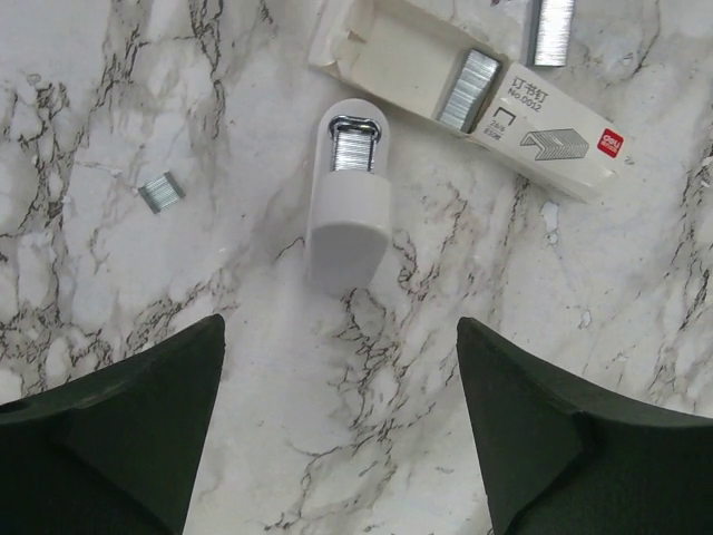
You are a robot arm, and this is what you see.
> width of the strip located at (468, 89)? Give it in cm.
1.3 centimetres
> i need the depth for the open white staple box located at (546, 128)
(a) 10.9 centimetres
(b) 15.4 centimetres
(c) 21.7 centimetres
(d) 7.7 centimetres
(b) 15.4 centimetres
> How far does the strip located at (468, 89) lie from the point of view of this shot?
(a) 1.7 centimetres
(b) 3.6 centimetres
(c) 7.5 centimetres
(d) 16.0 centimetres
(d) 16.0 centimetres
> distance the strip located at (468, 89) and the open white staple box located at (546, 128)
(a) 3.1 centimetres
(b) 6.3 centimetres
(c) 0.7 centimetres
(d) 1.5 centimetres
(a) 3.1 centimetres
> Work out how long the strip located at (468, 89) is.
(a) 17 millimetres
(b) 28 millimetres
(b) 28 millimetres
